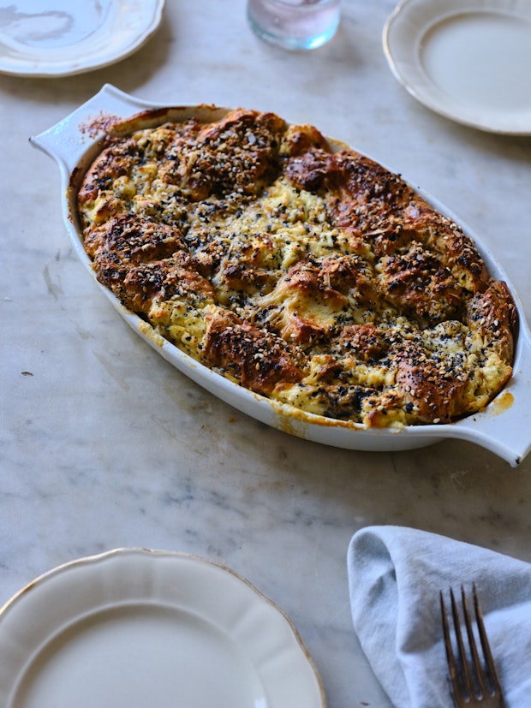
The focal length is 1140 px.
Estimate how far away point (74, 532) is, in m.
0.682
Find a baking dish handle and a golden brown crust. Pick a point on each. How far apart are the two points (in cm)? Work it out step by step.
Baking dish handle: at (86, 126), depth ≈ 80.0 cm
Golden brown crust: at (297, 270), depth ≈ 72.6 cm
Offset across the image ≈ 18.1 cm
Depth offset = 80.0 − 72.6 = 7.4 cm
Distance = √(offset across the image² + depth offset²) = √(18.1² + 7.4²) = 19.6 cm
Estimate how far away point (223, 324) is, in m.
0.699
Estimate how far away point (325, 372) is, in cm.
68.6
